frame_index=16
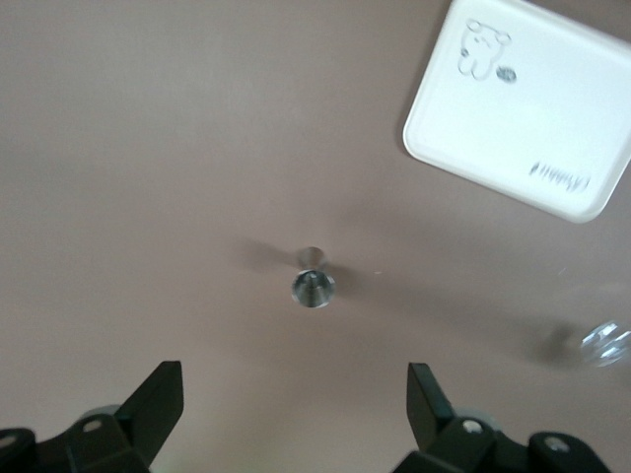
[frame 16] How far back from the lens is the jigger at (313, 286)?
17.4 inches.
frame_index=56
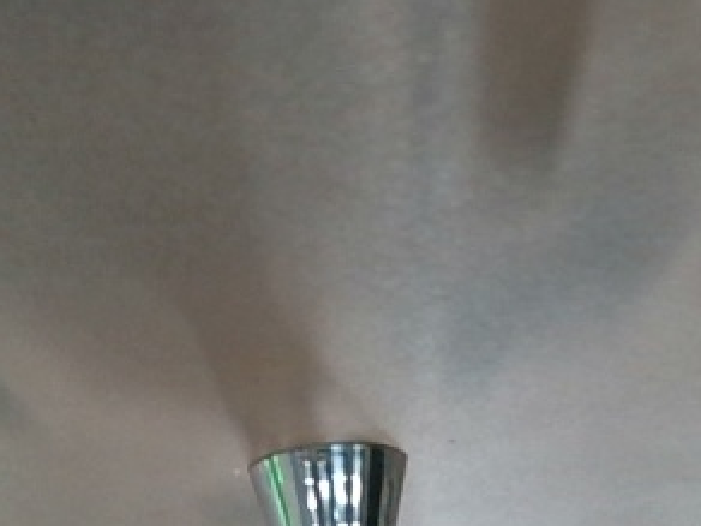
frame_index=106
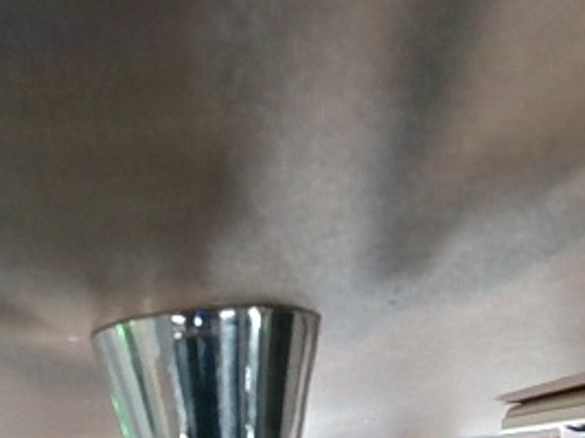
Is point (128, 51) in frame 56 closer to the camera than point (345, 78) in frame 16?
Yep.
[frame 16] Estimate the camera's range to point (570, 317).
22.9 inches.
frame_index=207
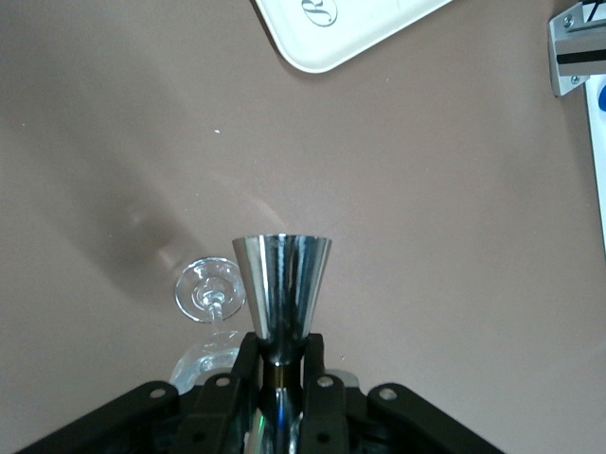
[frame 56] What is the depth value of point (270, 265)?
5.3 inches.
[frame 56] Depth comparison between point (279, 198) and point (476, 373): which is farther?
Point (476, 373).
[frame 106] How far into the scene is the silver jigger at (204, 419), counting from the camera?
5.3 inches.
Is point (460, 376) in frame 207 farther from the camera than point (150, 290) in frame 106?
Yep.
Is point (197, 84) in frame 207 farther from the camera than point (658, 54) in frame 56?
Yep.
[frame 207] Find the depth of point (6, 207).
11.0 inches.
